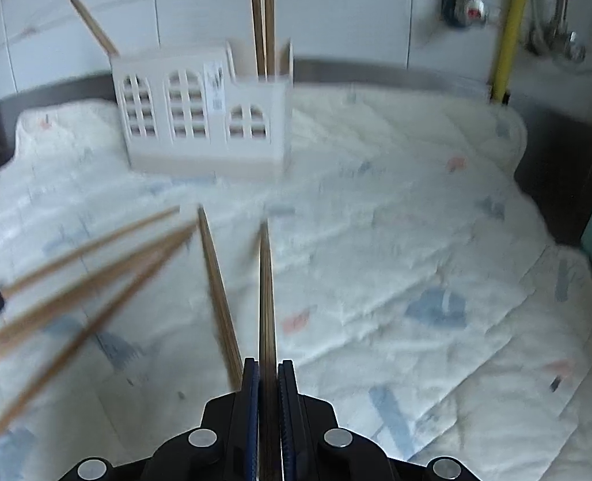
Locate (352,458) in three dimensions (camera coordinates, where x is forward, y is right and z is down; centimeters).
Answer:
(6.3, 1.3, 4.5)

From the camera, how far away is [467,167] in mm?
409

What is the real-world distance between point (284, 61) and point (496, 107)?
258 mm

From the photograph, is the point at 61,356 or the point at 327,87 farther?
the point at 327,87

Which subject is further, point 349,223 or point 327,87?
point 327,87

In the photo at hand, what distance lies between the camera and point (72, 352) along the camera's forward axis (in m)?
0.179

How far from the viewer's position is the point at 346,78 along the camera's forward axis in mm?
402

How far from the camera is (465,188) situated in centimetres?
37.3

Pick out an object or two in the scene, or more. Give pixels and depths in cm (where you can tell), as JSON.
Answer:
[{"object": "yellow pipe", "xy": [517, 7]}, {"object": "holder", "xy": [201, 119], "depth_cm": 33.3}]

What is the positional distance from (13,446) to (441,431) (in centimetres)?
23.2

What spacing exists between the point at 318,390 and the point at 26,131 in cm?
62.8

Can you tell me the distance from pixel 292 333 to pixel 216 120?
0.750 ft

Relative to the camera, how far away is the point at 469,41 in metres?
0.357

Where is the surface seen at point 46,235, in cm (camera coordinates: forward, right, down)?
(28.0, -23.7, -1.2)

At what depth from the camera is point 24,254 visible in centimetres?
25.6

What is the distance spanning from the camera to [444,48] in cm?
37.2

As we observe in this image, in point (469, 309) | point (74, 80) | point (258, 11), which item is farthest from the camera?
point (74, 80)

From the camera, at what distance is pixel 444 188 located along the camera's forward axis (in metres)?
0.367
